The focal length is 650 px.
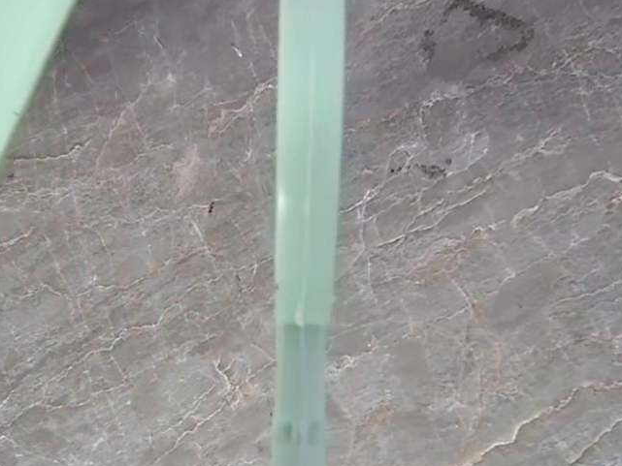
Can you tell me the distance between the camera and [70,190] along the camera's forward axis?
1.129 feet

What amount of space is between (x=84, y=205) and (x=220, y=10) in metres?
0.119

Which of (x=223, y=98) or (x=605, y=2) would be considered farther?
(x=223, y=98)

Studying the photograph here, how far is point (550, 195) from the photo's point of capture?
0.293 m

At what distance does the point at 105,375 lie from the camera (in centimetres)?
32.6

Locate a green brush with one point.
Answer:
(309, 107)

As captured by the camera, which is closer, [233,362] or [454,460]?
[454,460]

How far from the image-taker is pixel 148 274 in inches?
12.93

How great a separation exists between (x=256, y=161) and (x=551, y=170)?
0.136 m

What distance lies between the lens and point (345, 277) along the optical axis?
1.008ft

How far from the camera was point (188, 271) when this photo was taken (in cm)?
32.4

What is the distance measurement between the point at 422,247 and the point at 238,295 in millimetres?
91

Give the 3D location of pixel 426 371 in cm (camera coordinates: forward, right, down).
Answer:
(29.4, 5.2, 5.9)

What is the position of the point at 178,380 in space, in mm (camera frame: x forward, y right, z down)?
(318, -66, 68)

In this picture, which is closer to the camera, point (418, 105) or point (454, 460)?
point (454, 460)

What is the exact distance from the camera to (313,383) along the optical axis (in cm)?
8.9

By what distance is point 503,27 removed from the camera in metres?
0.308

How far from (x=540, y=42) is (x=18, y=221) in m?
0.275
